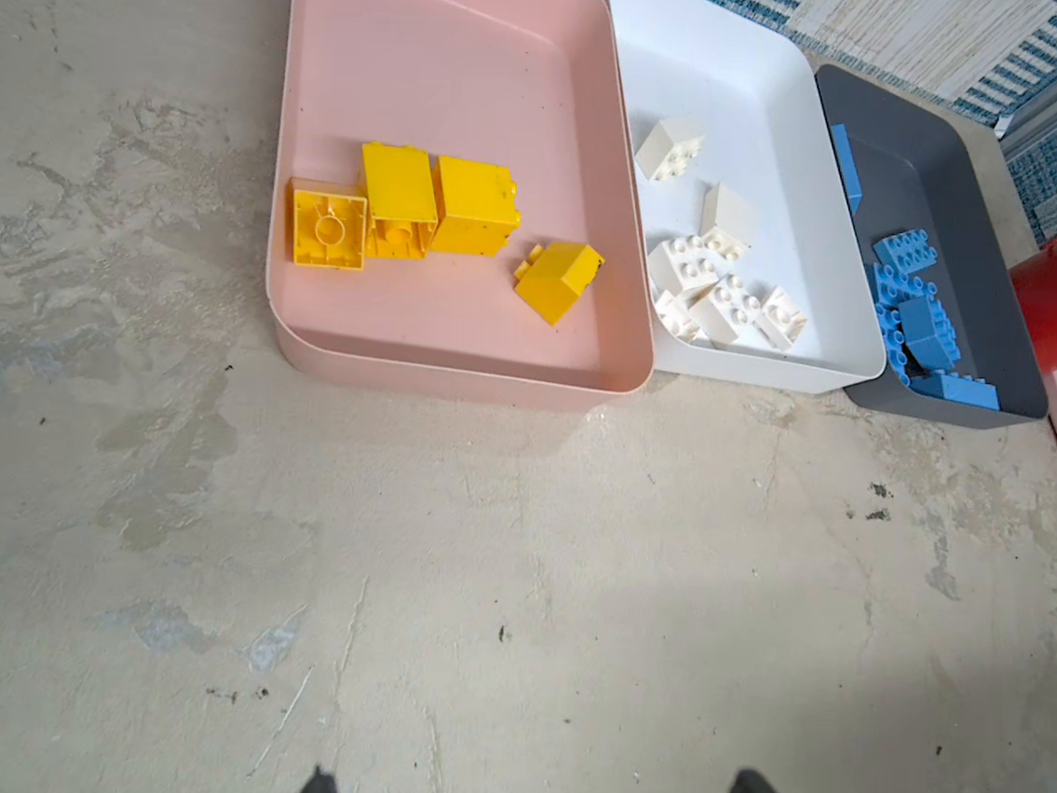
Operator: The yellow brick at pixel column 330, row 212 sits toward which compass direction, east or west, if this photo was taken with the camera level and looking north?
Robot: west
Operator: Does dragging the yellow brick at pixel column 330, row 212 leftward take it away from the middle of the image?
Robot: yes
